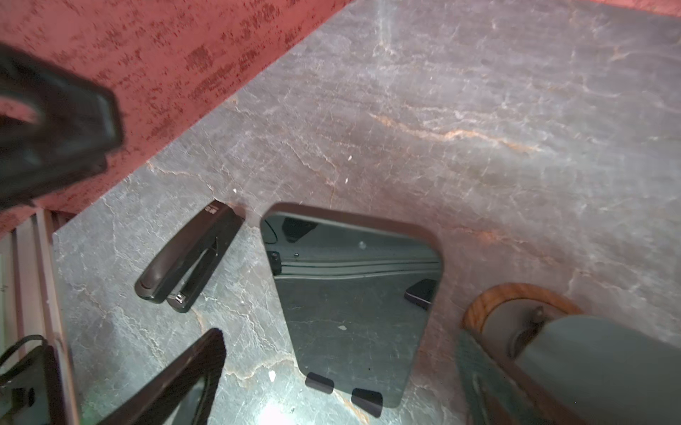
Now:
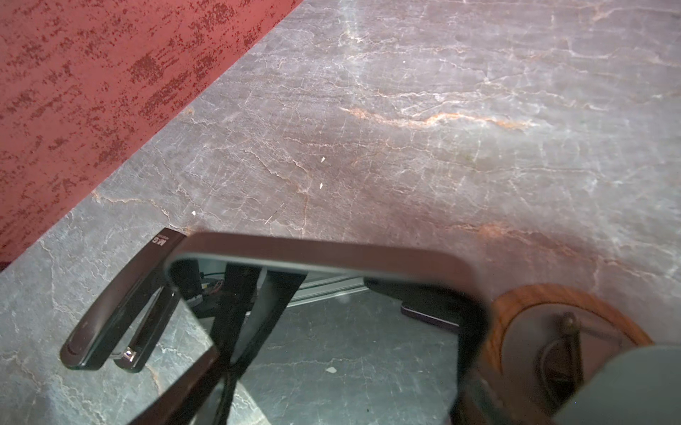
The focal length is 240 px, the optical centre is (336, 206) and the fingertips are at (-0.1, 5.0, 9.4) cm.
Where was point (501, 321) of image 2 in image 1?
[485, 307]
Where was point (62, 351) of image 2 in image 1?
[137, 285]
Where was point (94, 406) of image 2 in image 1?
[149, 334]
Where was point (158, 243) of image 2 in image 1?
[210, 211]
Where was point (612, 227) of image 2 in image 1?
[591, 245]
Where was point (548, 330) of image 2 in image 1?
[522, 319]
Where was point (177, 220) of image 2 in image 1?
[220, 195]
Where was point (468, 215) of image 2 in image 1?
[470, 221]
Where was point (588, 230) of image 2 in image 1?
[571, 245]
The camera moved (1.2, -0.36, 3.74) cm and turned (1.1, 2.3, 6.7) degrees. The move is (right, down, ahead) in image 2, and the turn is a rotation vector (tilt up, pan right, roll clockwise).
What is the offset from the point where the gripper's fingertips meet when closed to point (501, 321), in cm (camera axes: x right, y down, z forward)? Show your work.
In image 1: (485, 307)
Lens distortion: small
With the camera's turn undone = (485, 307) rotated by (-1.1, -2.3, -6.7) degrees = (484, 293)
Parallax in y = 293 - 321 = -28 px
Pixels from centre = 293 - 206 = 87 px
Depth = (focal length · move down - pixels from centre · move ahead) / parallax = (240 · (-0.36) - 87 · 3.74) / (-28) = (-86.4 - 325.38) / (-28) = -411.78 / (-28) = 14.7 cm
Right of the camera ≈ 10.2 cm
Down from the camera ≈ 6.6 cm
From the fingertips = (right, down, depth) - fingertips = (10.2, 6.6, 14.7) - (-0.1, 5.0, 9.4) = (10.3, 1.6, 5.3) cm
Between the fingers? no
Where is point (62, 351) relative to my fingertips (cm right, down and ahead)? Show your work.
In image 1: (137, 285)
Lens distortion: small
With the camera's turn undone = (137, 285) rotated by (-1.1, -2.3, -6.7) degrees = (130, 317)
Parallax in x = 130 - 62 = 68 px
Pixels from centre = 130 - 336 = -206 px
Depth = (focal length · move right - pixels from centre · move ahead) / parallax = (240 · 1.2 - (-206) · 3.74) / 68 = (288 - (-770.44)) / 68 = 1058.44 / 68 = 15.6 cm
Right of the camera ≈ -17.9 cm
Down from the camera ≈ 8.9 cm
From the fingertips = (right, down, depth) - fingertips = (-17.9, 8.9, 15.6) - (-0.1, 5.0, 9.4) = (-17.8, 3.9, 6.2) cm
Between the fingers? no
